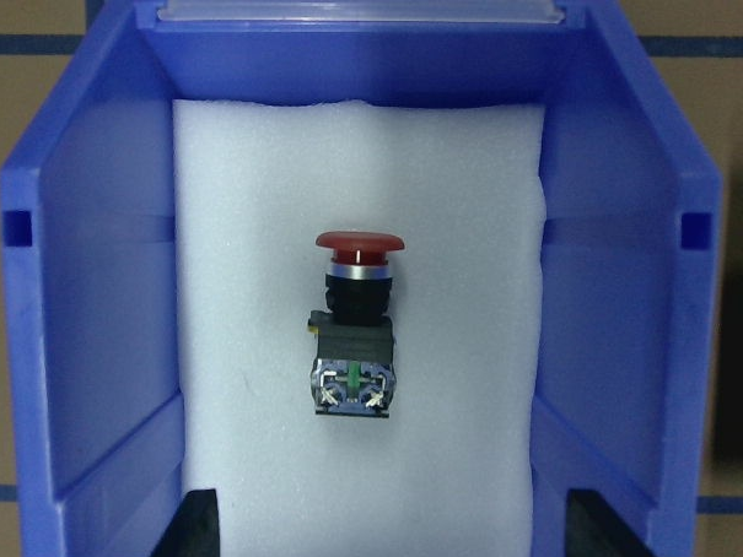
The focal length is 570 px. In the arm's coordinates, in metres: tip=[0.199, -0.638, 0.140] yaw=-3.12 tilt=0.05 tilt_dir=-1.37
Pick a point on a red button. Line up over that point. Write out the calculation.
Red button: at (359, 248)
Going straight down, the gripper lands at: (385, 415)
Gap right in the image ≈ -0.009 m
Gap up in the image ≈ 0.072 m
Image right, in the arm's axes = (cos(yaw), sin(yaw)) = (cos(-3.12), sin(-3.12)) = (-1.000, -0.022)
Image up, in the arm's axes = (-sin(yaw), cos(yaw)) = (0.022, -1.000)
Move = gap right × image right + gap up × image up = -0.009 × (-1.000, -0.022) + 0.072 × (0.022, -1.000) = (0.011, -0.072) m
Goal = tip + move = (0.199, -0.638) + (0.011, -0.072) = (0.210, -0.710) m
Length of the move = √(0.011² + (-0.072)²) = 0.073 m
Lined up before the move (within 0.02 m)? 0.073 ≥ 0.02, so no
